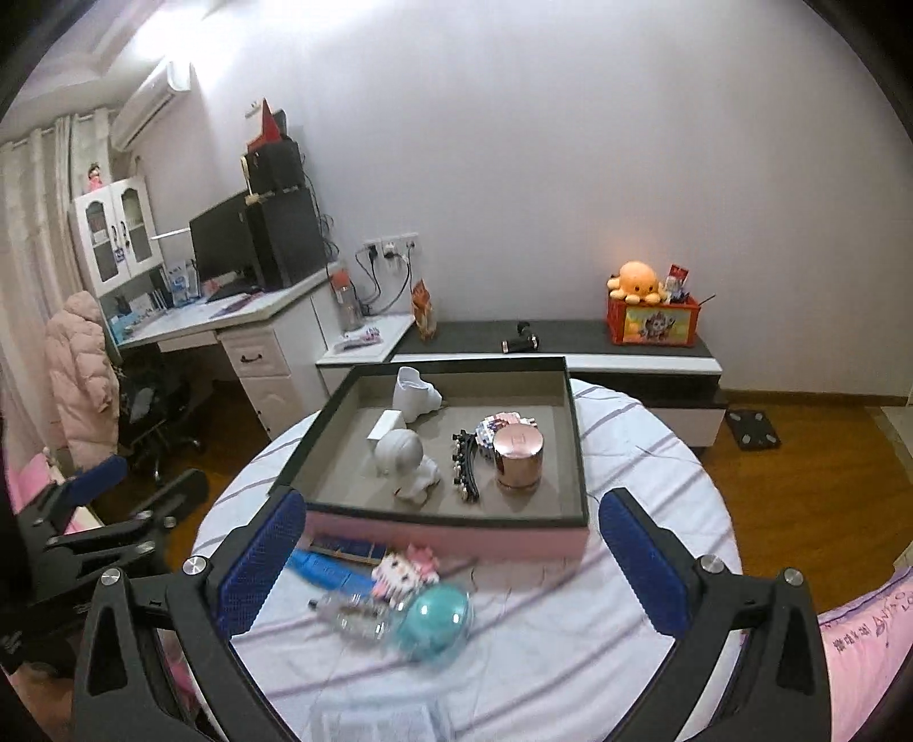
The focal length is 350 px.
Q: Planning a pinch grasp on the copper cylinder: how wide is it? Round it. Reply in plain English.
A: Width-wise, the copper cylinder comes in at 4 centimeters.
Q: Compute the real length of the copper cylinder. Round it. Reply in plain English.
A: At full length, the copper cylinder measures close to 6 centimeters.
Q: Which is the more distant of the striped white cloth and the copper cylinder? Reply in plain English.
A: Comparing the striped white cloth with the copper cylinder, the object at greater depth is the copper cylinder.
